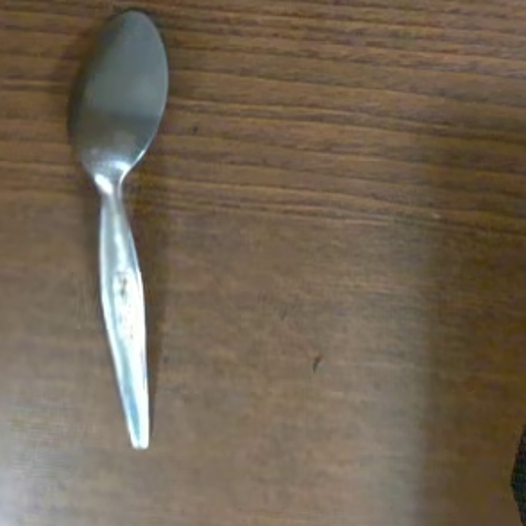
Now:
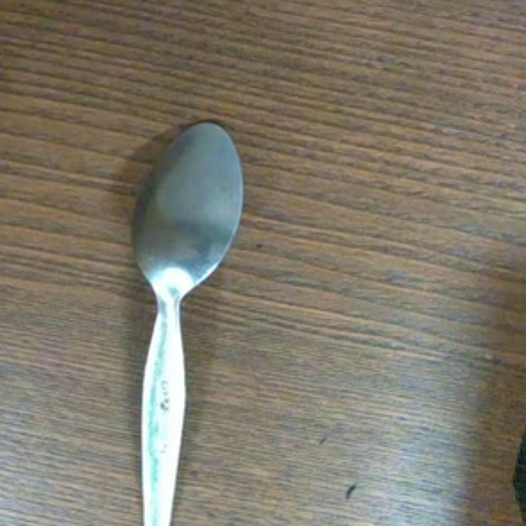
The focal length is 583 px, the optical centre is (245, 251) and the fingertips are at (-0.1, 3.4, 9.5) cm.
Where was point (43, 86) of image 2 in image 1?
out of view
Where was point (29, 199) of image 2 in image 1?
out of view
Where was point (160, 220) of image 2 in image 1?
[93, 116]
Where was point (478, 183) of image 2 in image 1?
[406, 39]
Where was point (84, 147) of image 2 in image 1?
[16, 52]
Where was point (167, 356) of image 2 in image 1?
[118, 247]
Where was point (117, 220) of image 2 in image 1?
[56, 121]
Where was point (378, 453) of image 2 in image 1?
[338, 323]
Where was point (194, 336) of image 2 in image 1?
[147, 226]
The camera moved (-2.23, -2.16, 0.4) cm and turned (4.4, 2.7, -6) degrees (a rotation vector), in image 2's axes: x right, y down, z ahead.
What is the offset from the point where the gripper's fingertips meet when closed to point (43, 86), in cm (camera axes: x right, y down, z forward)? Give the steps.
In image 1: out of view, so can't triangulate
Depth ≈ 15.5 cm
Right of the camera = (x - centre x) * depth / focal length = (43 - 245) * 15.5 / 583 = -5.4 cm
Down from the camera = (y - centre y) * depth / focal length = (86 - 251) * 15.5 / 583 = -4.4 cm
Offset = (right, down, depth) - fingertips = (-5.4, -4.4, 15.5) - (-0.1, 3.4, 9.5) = (-5.3, -7.8, 6.0) cm
Between the fingers? no
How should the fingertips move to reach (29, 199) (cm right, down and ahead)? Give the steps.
In image 1: out of view, so can't triangulate
Depth ≈ 16.0 cm
Right of the camera = (x - centre x) * depth / focal length = (29 - 245) * 16.0 / 583 = -5.9 cm
Down from the camera = (y - centre y) * depth / focal length = (199 - 251) * 16.0 / 583 = -1.4 cm
Offset = (right, down, depth) - fingertips = (-5.9, -1.4, 16.0) - (-0.1, 3.4, 9.5) = (-5.8, -4.8, 6.5) cm
Between the fingers? no
